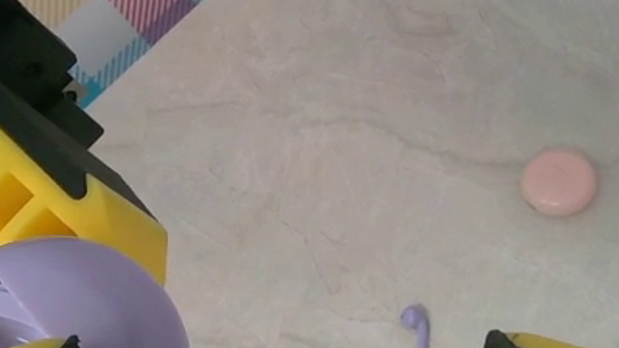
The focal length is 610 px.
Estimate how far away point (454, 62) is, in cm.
54.7
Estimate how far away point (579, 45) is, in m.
0.50
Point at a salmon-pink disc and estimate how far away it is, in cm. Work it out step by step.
Pixel: (559, 184)
Endpoints: (559, 148), (559, 216)
Size in the image = 216 − 148 = 68 px
Real size ≈ 5.0 cm
Depth = focal length × real size ÷ size in the image = 610 × 5.0 ÷ 68 = 44.9 cm
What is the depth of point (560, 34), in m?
0.51
